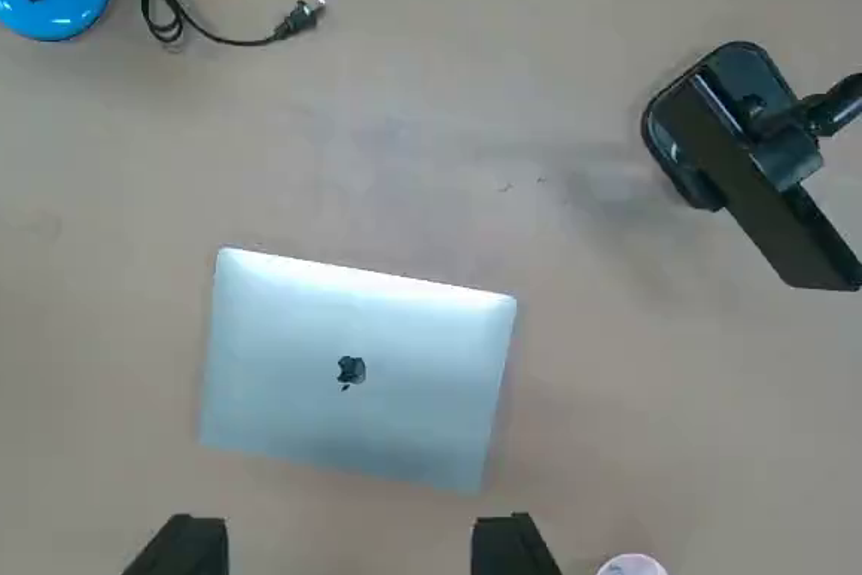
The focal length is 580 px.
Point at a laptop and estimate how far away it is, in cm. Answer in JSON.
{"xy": [341, 368], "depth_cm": 59.3}
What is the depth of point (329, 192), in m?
0.572
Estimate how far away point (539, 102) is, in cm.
54.8
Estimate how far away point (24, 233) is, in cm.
59.5
